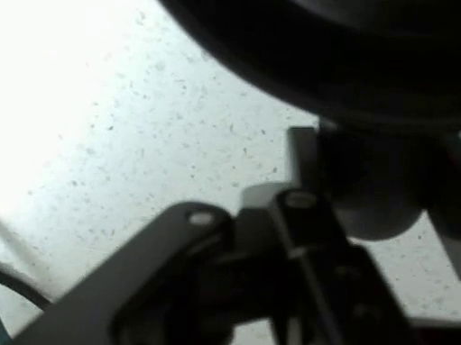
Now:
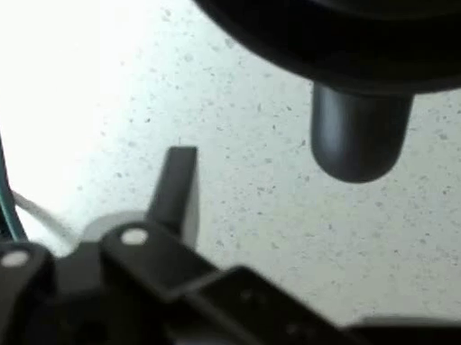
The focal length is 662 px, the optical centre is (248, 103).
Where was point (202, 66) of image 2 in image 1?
[174, 77]
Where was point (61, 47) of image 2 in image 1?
[23, 40]
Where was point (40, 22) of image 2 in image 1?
[2, 12]
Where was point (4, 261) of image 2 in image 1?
on the gripper
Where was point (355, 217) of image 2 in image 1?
hidden
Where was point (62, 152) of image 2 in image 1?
[15, 153]
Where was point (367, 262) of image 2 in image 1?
hidden
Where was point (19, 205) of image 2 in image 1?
out of view
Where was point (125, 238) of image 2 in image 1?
on the gripper
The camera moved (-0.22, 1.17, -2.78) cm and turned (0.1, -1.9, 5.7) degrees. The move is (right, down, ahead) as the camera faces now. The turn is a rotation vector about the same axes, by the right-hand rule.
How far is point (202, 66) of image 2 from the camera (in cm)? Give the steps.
In image 1: (174, 77)
Lens distortion: small
Corrected for the turn = (174, 77) rotated by (-0.1, 1.9, -5.7) degrees = (194, 85)
Parallax in y = 85 − 66 = 19 px
Pixels from centre = 85 − 103 = -18 px
Depth = (focal length × move down − pixels from centre × move ahead) / parallax = (662 × 1.17 − (-18) × (-2.78)) / 19 = (774.54 − 50.04) / 19 = 724.5 / 19 = 38.1 cm
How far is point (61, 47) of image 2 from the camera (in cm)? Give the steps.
In image 1: (23, 40)
Lens distortion: small
Corrected for the turn = (23, 40) rotated by (-0.1, 1.9, -5.7) degrees = (42, 63)
Parallax in x = 42 − 61 = -19 px
Pixels from centre = 42 − 248 = -206 px
Depth = (focal length × move right − pixels from centre × move ahead) / parallax = (662 × (-0.22) − (-206) × (-2.78)) / (-19) = (-145.64 − 572.68) / (-19) = -718.32 / (-19) = 37.8 cm
